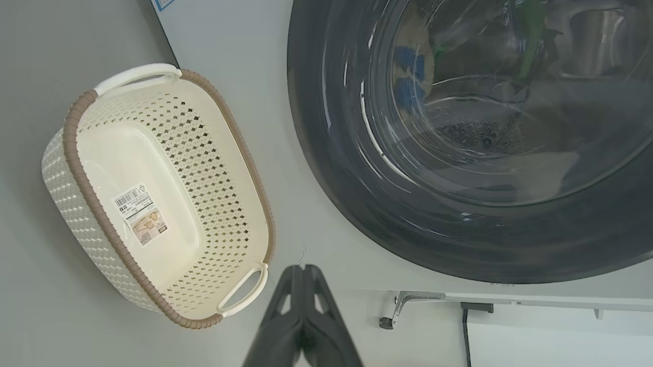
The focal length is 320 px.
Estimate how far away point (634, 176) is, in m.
0.32
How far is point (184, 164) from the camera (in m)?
0.51
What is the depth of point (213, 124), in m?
0.46
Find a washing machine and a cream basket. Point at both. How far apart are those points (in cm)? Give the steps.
Washing machine: at (483, 134), depth: about 39.8 cm
Cream basket: at (149, 174), depth: about 48.5 cm
Gap in the image plane: about 46.0 cm
Depth gap = 48.5 - 39.8 = 8.7 cm
Distance = sqrt(gap in the image plane^2 + depth gap^2) = sqrt(46.0^2 + 8.7^2) = 46.8 cm
